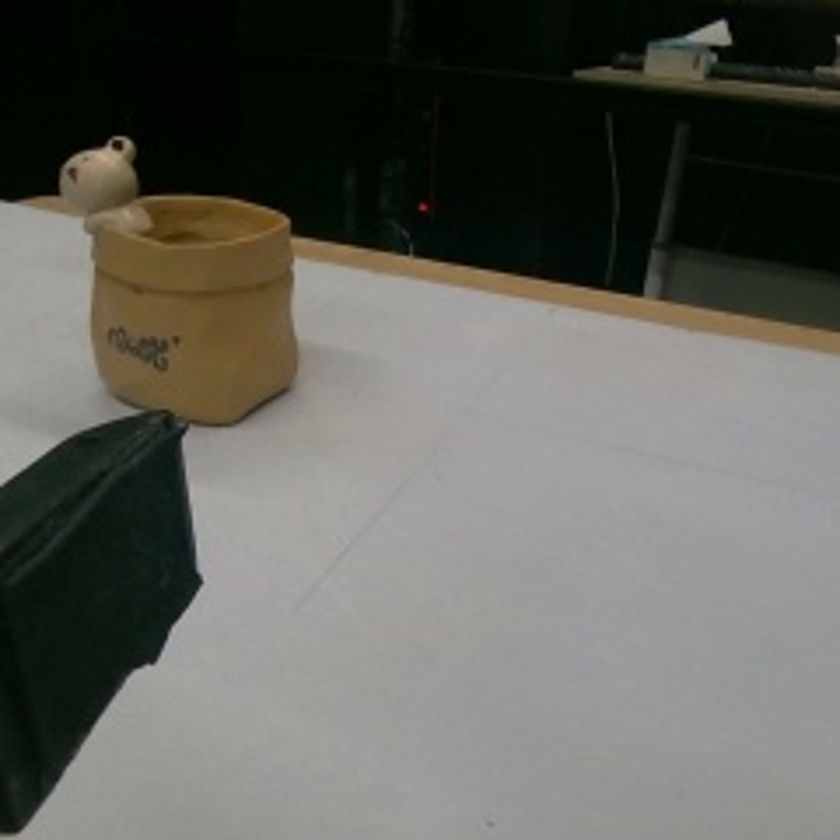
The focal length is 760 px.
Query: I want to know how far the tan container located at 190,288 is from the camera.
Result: 0.284 metres
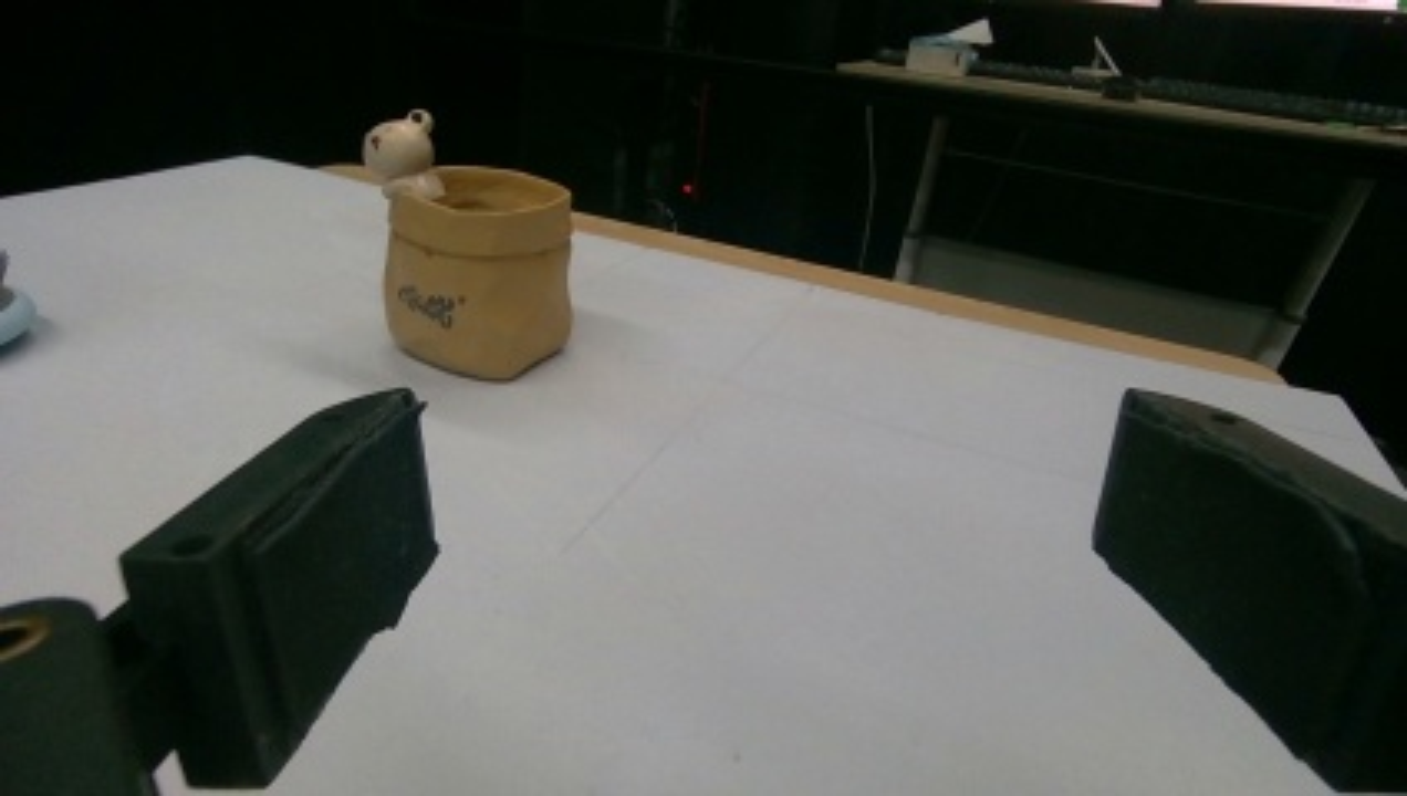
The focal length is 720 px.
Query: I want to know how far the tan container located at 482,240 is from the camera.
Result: 0.288 metres
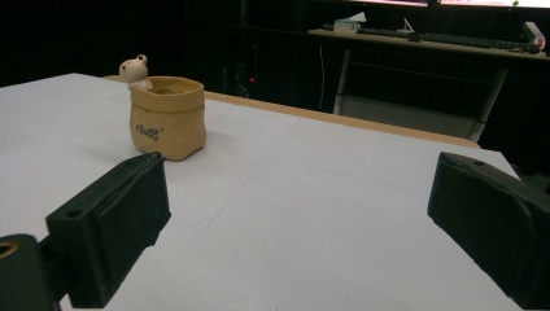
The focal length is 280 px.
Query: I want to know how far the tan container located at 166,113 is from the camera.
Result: 0.287 metres
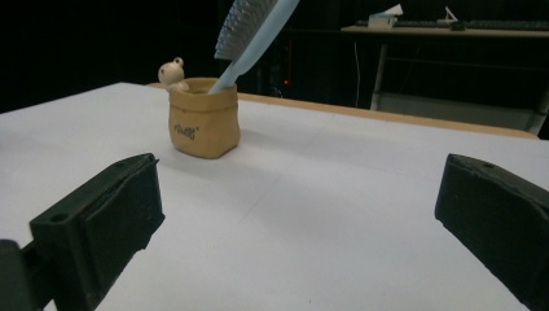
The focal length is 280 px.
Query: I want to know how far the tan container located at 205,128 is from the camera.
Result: 0.307 metres
